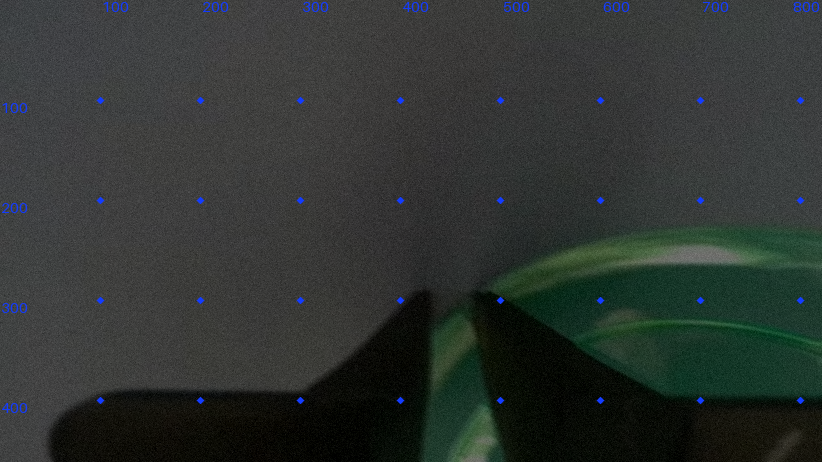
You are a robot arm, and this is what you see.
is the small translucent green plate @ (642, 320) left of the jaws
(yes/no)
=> No
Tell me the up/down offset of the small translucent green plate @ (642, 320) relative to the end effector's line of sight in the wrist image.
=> 0.3 centimetres down
